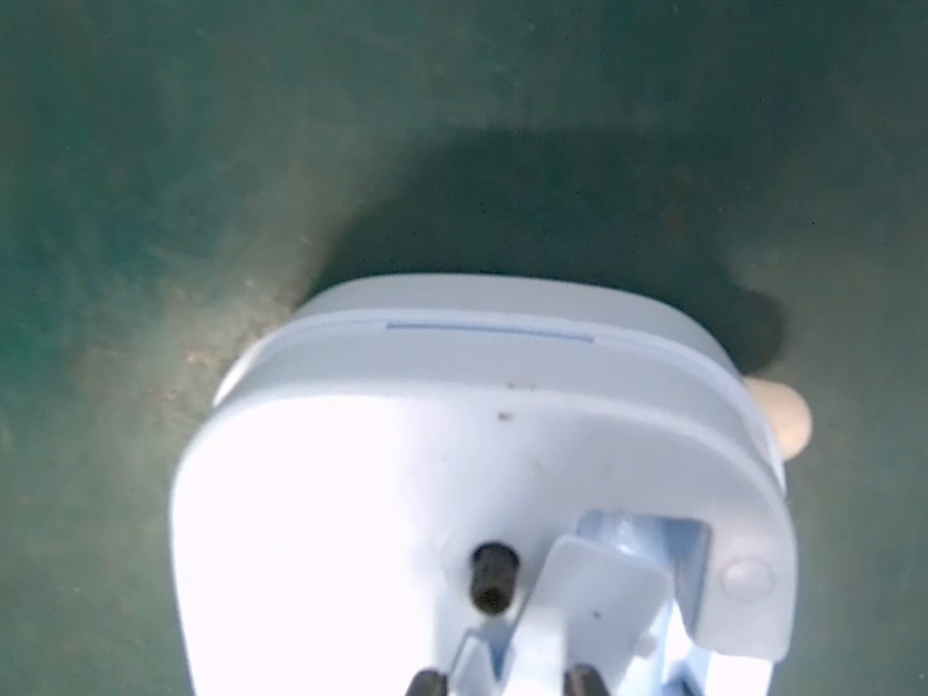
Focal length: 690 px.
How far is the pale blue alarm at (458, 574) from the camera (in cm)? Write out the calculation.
Actual size ≈ 9.2 cm
Edges: (170, 544), (795, 610)
Size in the image = √((795 − 170)² + (610 − 544)²) = 628 px
Distance from the camera = focal length × actual size / size in the image = 690 × 9.2 / 628 = 10.1 cm
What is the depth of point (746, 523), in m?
0.093
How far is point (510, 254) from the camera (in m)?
0.122
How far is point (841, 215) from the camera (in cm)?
11.5
